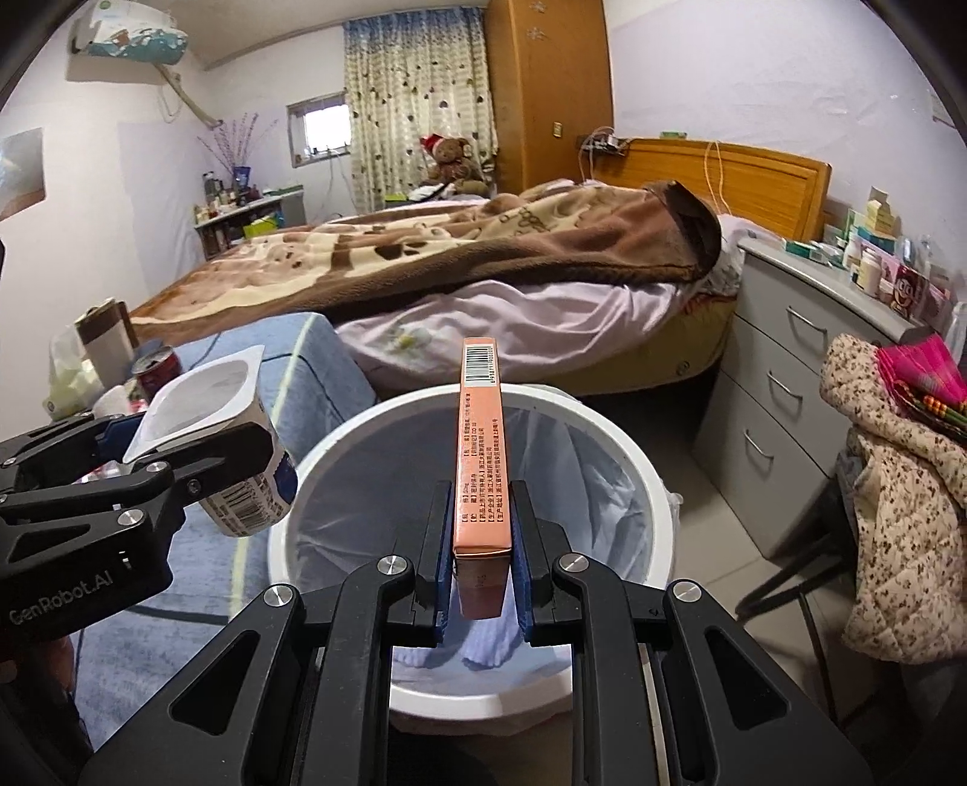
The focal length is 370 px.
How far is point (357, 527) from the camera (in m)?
0.262
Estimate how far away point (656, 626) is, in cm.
6.0
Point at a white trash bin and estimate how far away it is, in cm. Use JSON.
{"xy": [367, 481], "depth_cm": 27.6}
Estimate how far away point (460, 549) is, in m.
0.088
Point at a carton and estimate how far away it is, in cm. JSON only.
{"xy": [481, 511], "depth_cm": 9.8}
